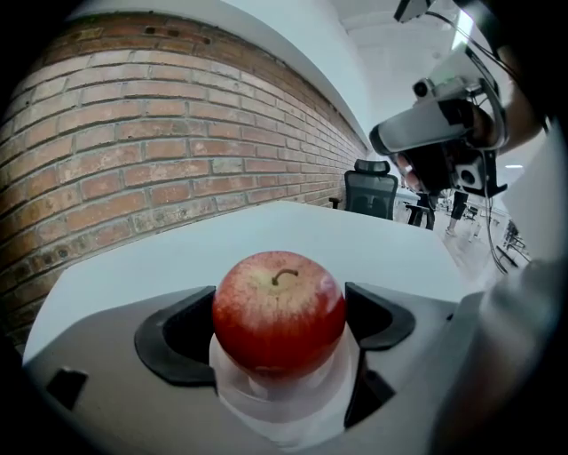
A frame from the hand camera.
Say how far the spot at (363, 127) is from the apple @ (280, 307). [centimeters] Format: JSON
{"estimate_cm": 196.5}

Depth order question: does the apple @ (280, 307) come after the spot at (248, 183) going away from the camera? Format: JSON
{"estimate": false}

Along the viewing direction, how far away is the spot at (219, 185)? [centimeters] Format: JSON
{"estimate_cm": 38.8}

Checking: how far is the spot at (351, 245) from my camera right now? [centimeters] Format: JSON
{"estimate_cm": 23.3}

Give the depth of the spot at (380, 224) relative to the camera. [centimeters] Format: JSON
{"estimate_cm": 32.5}

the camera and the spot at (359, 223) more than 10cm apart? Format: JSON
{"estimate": true}

